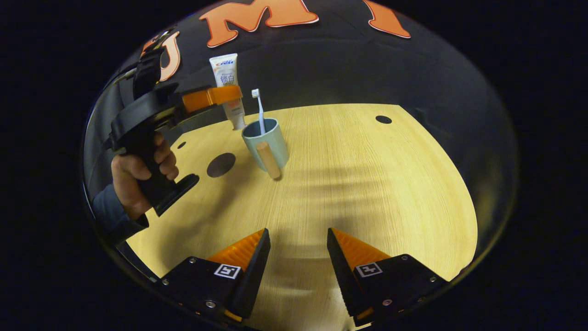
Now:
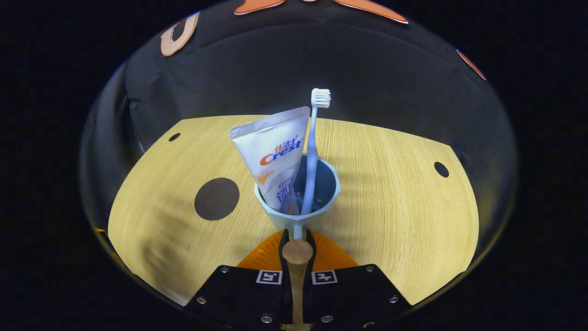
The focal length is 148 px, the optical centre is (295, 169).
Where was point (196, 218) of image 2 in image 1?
[209, 179]
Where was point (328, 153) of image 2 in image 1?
[288, 127]
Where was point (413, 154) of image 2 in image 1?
[354, 115]
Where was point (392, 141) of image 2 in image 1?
[336, 111]
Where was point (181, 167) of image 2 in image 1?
[194, 158]
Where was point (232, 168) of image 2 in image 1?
[230, 147]
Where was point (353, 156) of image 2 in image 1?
[305, 124]
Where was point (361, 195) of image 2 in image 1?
[309, 142]
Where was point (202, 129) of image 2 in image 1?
[203, 134]
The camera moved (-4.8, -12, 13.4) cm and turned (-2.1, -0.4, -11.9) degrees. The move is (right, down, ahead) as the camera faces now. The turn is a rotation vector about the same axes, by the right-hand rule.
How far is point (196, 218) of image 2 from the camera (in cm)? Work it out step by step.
Match in image 1: (209, 179)
Lens distortion: too large to triangulate
Depth by eye: about 19.2 cm
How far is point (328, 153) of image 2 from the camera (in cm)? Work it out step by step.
Match in image 1: (288, 127)
Lens distortion: too large to triangulate
Depth by eye: about 27.0 cm
